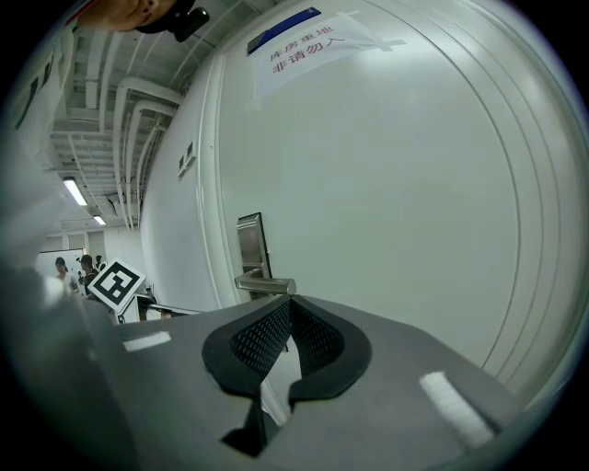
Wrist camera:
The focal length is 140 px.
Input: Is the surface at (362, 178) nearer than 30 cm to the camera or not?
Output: Yes.
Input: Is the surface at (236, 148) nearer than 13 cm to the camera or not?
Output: No.
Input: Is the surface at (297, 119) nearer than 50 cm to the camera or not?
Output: Yes.
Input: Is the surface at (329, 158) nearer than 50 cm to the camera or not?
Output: Yes.
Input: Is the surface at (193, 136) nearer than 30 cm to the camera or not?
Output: No.
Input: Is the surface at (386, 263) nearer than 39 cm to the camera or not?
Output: Yes.
